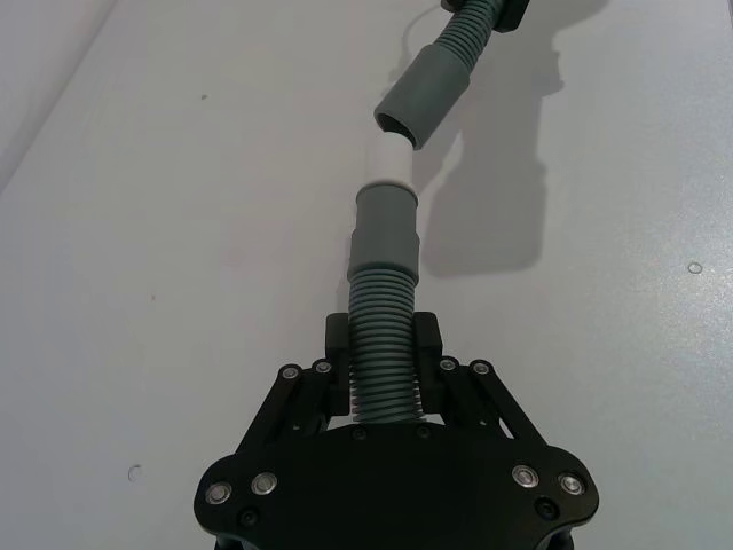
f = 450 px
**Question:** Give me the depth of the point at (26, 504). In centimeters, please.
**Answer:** 26.4 centimeters

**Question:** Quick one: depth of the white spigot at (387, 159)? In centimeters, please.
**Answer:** 18.1 centimeters

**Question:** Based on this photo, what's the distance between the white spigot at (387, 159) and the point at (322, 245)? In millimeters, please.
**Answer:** 105 millimeters

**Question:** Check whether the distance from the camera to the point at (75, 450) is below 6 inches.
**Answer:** no

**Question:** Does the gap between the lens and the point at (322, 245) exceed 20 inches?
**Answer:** no

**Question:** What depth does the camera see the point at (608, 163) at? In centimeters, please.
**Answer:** 23.4 centimeters

